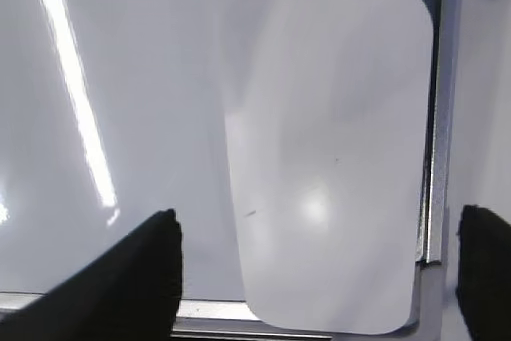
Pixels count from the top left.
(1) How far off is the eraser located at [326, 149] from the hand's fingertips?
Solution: approx. 42mm
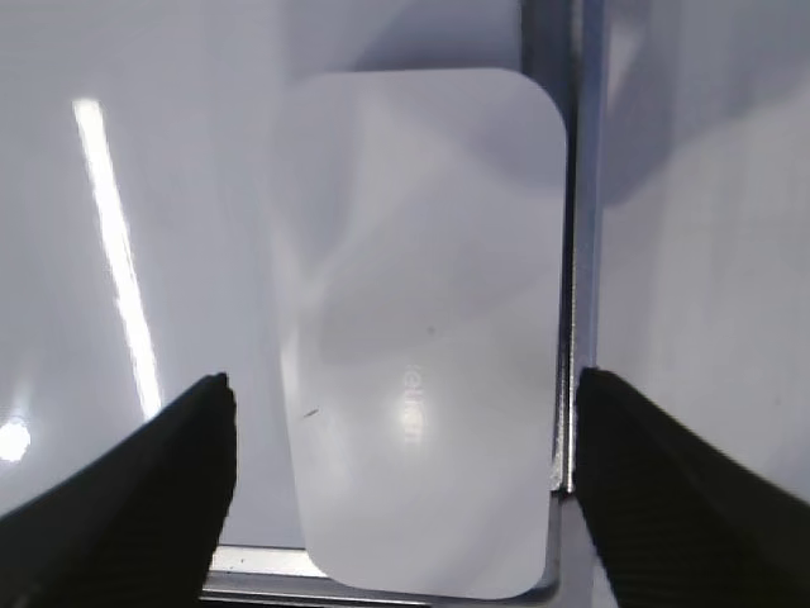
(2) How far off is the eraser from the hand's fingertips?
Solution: approx. 26mm
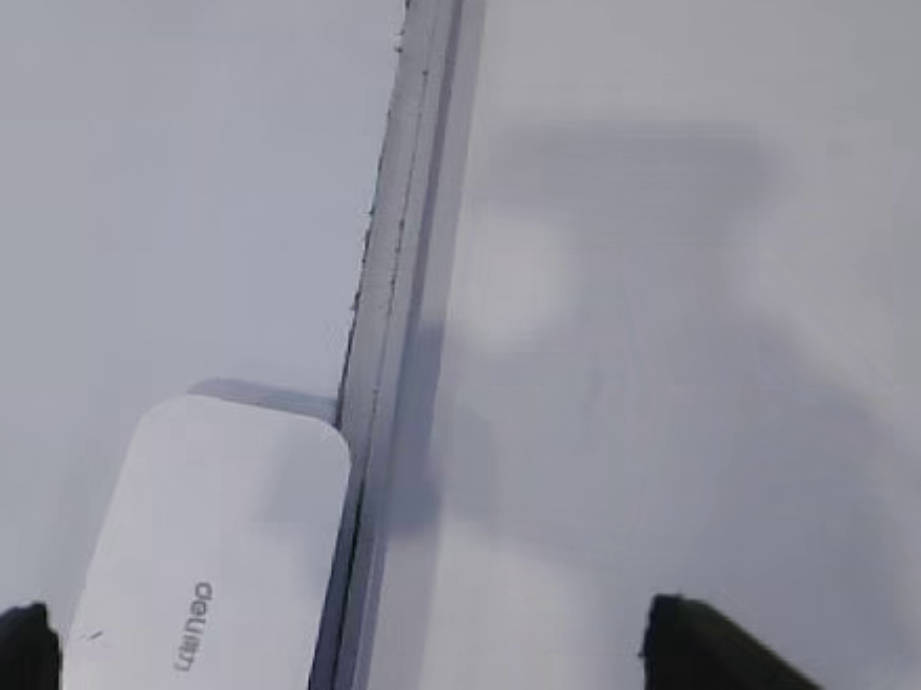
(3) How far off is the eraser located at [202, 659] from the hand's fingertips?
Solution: approx. 145mm
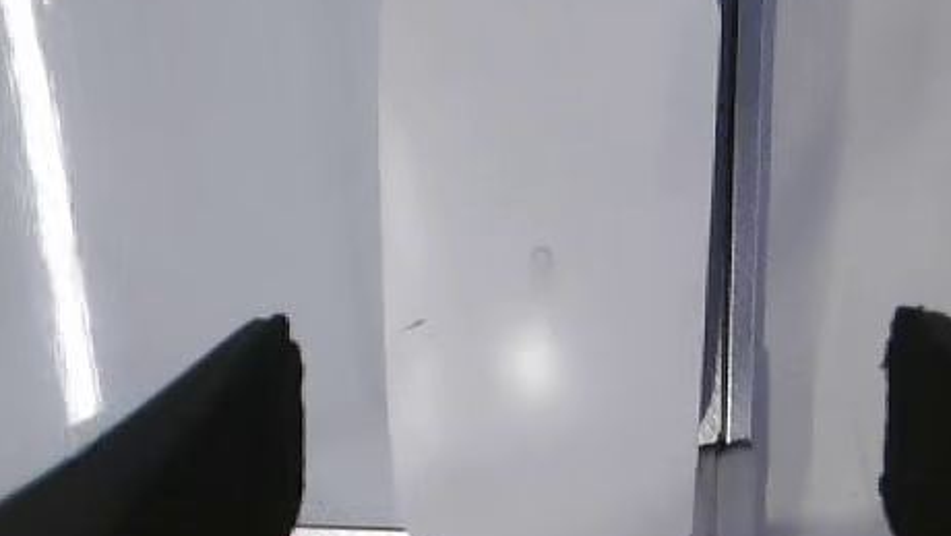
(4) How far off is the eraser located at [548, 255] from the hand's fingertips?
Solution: approx. 73mm
